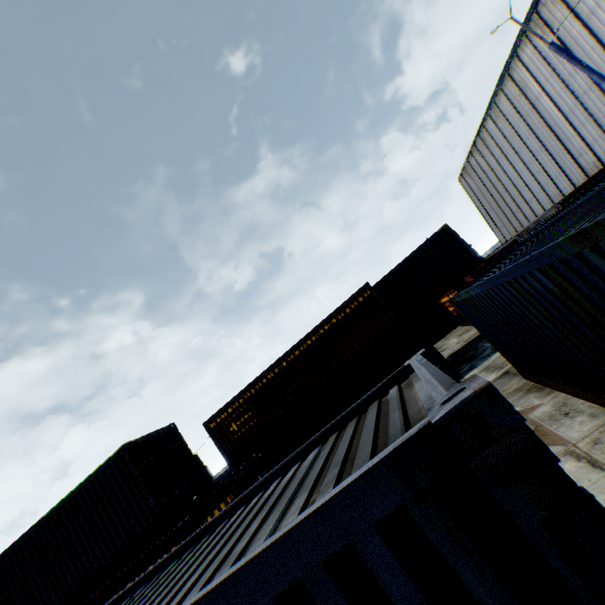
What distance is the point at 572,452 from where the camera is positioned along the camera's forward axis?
220 inches

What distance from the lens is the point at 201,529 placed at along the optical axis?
13.8 feet

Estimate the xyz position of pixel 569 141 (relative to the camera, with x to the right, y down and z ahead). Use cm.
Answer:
(1625, -981, 1996)

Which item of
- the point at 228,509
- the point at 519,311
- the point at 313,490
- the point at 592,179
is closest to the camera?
the point at 313,490

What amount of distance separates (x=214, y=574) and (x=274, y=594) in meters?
1.13

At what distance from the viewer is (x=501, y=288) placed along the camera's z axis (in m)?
5.95

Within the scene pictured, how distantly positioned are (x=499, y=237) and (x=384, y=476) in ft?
132

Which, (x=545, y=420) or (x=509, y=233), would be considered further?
(x=509, y=233)

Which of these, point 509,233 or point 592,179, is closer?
point 592,179

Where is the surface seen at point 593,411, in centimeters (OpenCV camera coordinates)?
(534, 199, 612)

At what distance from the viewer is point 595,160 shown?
19015 millimetres

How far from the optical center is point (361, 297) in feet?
55.9

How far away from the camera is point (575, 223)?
16.0 ft

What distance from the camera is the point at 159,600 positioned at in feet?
9.29

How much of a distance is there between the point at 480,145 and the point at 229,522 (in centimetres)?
3471

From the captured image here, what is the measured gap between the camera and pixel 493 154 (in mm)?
28213

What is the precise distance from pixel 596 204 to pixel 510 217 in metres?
30.6

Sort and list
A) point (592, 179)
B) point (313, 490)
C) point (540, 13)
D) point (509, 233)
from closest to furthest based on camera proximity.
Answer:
point (313, 490)
point (592, 179)
point (540, 13)
point (509, 233)

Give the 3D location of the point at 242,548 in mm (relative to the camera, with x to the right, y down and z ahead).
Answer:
(-424, 1742, 2346)

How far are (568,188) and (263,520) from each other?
2822cm

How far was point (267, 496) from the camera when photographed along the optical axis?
347 cm

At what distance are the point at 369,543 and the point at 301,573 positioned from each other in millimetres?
347

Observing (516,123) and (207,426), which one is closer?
(207,426)
